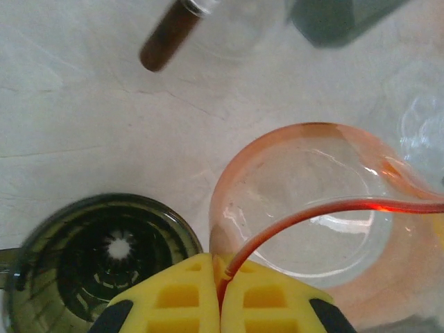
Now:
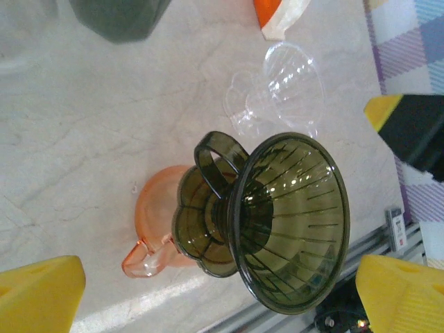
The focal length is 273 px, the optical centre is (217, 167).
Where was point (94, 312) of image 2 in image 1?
hidden
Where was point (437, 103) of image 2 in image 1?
out of view
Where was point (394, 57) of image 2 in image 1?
out of view
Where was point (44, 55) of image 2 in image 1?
[260, 48]
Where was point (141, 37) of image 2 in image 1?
[339, 45]
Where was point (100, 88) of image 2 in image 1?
[295, 85]
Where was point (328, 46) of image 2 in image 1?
out of view
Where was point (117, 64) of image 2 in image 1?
[313, 66]
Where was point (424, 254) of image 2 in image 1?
out of view
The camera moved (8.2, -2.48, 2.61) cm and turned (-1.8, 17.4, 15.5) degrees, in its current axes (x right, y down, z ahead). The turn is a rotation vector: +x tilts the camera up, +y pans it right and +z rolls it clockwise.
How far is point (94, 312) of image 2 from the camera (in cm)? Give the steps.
In image 1: hidden, so can't triangulate
Depth by eye ≈ 23.8 cm
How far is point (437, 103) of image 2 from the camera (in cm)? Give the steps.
In image 1: out of view, so can't triangulate
Depth by eye ≈ 20.0 cm
